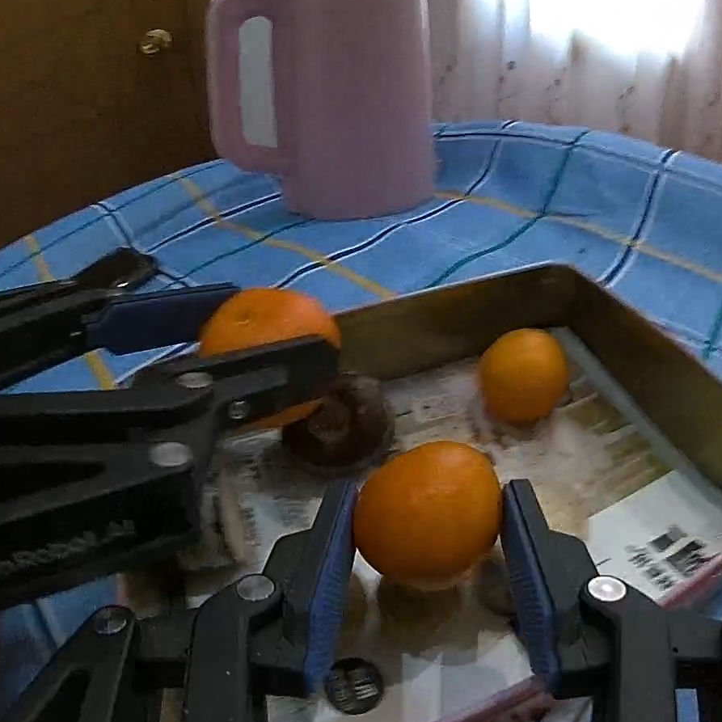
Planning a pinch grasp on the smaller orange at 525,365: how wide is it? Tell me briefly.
35 millimetres or so.
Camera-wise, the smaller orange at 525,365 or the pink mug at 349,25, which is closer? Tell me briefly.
The smaller orange is in front.
